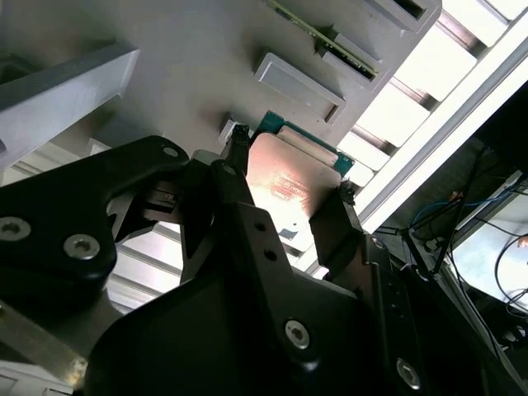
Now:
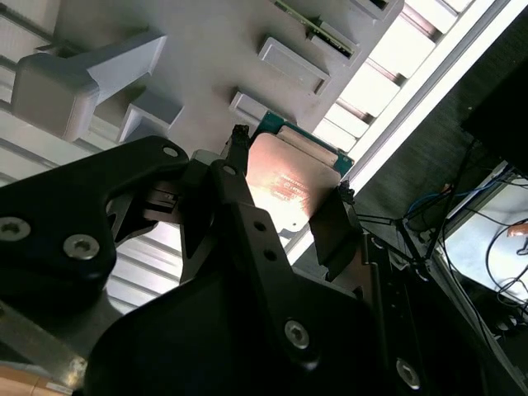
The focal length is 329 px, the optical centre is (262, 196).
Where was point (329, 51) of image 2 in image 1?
[345, 71]
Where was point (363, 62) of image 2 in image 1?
[386, 82]
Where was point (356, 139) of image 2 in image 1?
[374, 173]
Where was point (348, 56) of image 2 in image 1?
[370, 78]
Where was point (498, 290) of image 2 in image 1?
[507, 301]
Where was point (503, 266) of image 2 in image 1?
[513, 277]
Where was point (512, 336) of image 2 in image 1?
[521, 347]
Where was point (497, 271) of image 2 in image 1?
[507, 282]
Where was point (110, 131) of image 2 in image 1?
hidden
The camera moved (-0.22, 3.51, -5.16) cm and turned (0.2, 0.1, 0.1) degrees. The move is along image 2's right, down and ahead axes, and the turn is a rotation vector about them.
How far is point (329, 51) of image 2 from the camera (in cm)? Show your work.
Same point in image 1: (345, 71)
Lens distortion: small
Without the rotation = (345, 71) rotated by (-0.2, -0.1, -0.1) degrees = (344, 72)
Parallax in y = 72 - 51 = 21 px
Pixels from centre = 72 - 196 = -124 px
Depth = (focal length * move down - pixels from centre * move ahead) / parallax = (329 * 3.51 - (-124) * (-5.16)) / 21 = (1154.79 - 639.84) / 21 = 514.95 / 21 = 24.5 cm
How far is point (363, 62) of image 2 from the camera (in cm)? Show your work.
Same point in image 1: (386, 82)
Lens distortion: small
Without the rotation = (386, 82) rotated by (-0.2, -0.1, -0.1) degrees = (385, 83)
Parallax in x = 385 - 363 = 22 px
Pixels from centre = 385 - 262 = 123 px
Depth = (focal length * move right - pixels from centre * move ahead) / parallax = (329 * (-0.22) - 123 * (-5.16)) / 22 = (-72.38 - (-634.68)) / 22 = 562.3 / 22 = 25.6 cm
